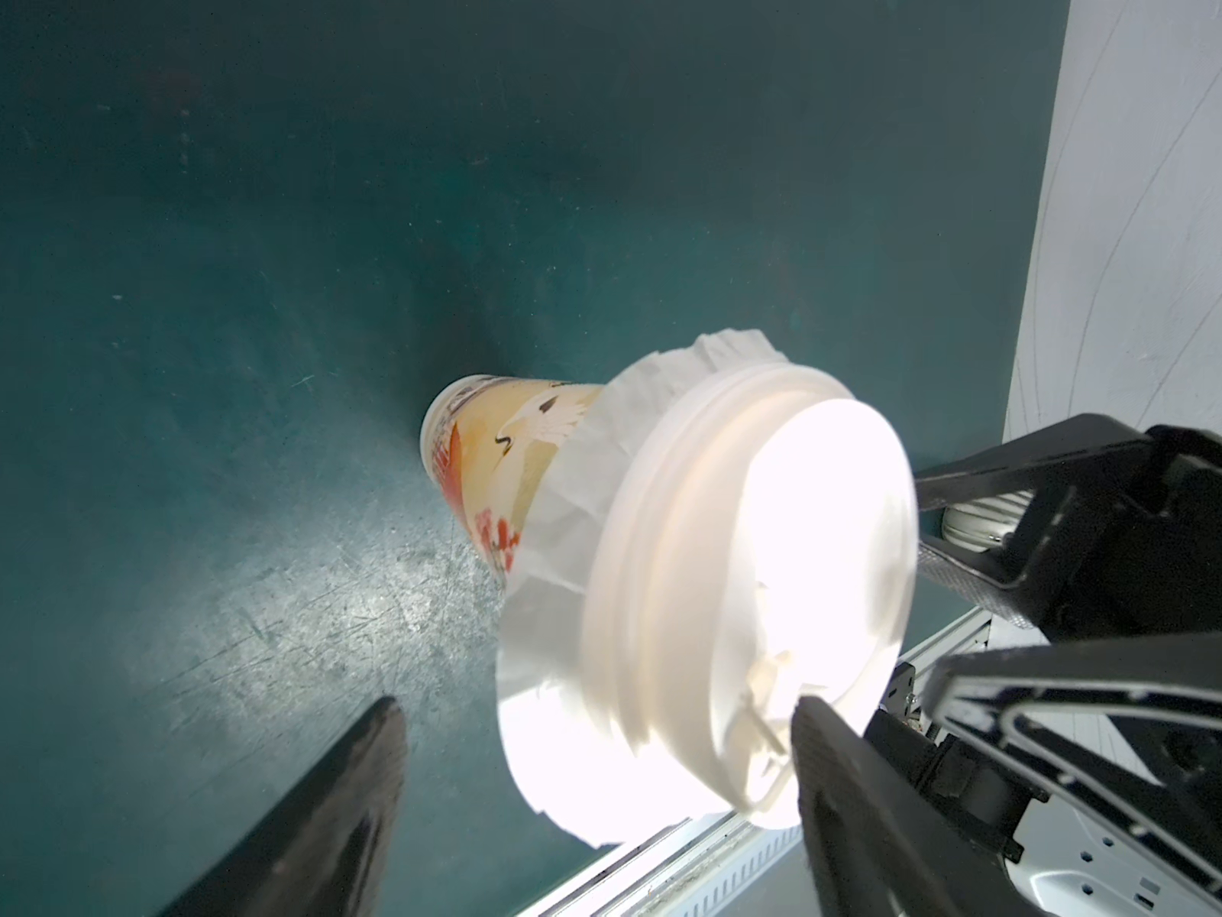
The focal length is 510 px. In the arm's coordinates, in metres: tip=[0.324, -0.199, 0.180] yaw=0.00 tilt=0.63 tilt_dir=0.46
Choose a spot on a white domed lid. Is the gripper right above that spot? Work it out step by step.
White domed lid: pixel (743, 573)
Spot straight below the gripper: (598, 736)
Gap right in the image ≈ 0.025 m
Gap up in the image ≈ 0.028 m
Image right, in the arm's axes = (cos(yaw), sin(yaw)) = (cos(0.00), sin(0.00)) = (1.000, 0.000)
Image up, in the arm's axes = (-sin(yaw), cos(yaw)) = (0.000, 1.000)
Move = gap right × image right + gap up × image up = 0.025 × (1.000, 0.000) + 0.028 × (0.000, 1.000) = (0.025, 0.028) m
Target = tip + move = (0.324, -0.199) + (0.025, 0.028) = (0.349, -0.171) m
Length of the move = √(0.025² + 0.028²) = 0.038 m
Lined up (within 0.02 m)? 0.038 ≥ 0.02, so no
